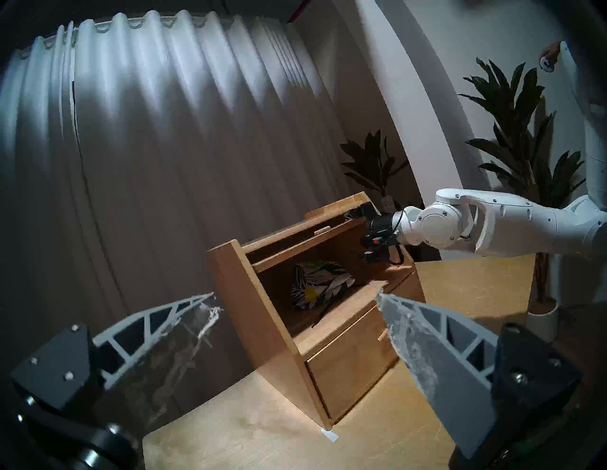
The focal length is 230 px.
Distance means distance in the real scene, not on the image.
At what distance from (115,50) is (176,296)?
1.496 meters

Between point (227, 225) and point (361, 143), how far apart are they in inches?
53.41

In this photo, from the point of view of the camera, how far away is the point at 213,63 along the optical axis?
4.691 ft

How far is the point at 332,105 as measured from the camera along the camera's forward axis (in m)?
2.023

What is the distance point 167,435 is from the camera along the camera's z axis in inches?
18.08

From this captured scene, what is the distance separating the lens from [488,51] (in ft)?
3.393

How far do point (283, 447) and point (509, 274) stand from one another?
77.6cm

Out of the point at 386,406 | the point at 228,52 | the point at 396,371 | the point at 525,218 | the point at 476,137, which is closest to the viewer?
the point at 525,218

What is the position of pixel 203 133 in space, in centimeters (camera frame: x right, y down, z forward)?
(-57.3, -59.0, 130.1)

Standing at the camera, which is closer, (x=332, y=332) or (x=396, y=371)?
(x=332, y=332)

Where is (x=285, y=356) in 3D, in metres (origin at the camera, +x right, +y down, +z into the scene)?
(-0.026, 0.220, 0.399)

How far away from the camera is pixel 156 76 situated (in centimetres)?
119.3

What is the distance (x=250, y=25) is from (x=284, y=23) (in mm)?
413

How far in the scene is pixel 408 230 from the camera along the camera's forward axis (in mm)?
434

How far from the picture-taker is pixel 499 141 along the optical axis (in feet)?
3.503

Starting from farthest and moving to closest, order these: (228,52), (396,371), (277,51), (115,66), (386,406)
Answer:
(277,51), (228,52), (115,66), (396,371), (386,406)

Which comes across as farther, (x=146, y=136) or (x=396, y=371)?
(x=146, y=136)

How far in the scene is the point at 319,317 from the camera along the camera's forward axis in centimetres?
49.2

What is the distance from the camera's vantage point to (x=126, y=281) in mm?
945

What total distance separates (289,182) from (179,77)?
96.1cm

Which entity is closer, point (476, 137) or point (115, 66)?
point (115, 66)

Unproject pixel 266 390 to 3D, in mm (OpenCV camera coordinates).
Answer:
(-86, 404, 557)

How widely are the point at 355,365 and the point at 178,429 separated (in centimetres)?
48.0
